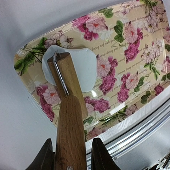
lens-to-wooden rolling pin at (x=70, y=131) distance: 3.6 inches
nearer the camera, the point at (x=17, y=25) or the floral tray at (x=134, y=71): The point at (x=17, y=25)
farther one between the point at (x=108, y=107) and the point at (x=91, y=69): The point at (x=108, y=107)
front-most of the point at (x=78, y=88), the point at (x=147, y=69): The point at (x=78, y=88)
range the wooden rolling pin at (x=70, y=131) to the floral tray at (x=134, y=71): 7.0 inches
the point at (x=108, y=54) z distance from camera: 7.4 inches
